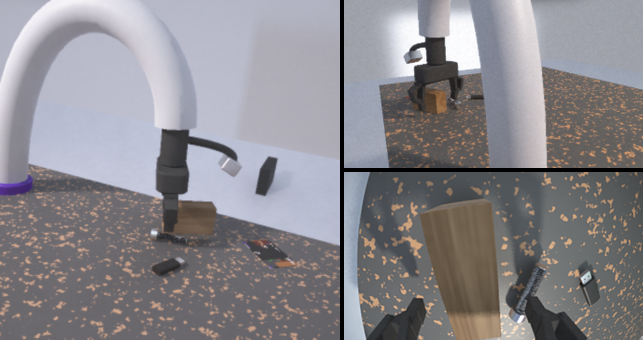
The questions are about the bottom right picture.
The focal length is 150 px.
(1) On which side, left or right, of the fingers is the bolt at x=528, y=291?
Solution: Right
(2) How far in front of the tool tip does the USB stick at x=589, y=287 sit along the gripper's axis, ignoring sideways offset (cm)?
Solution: 1.1 centimeters
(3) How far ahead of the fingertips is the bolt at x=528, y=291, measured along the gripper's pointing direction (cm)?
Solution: 0.8 centimeters
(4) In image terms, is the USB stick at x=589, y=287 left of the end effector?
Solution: No
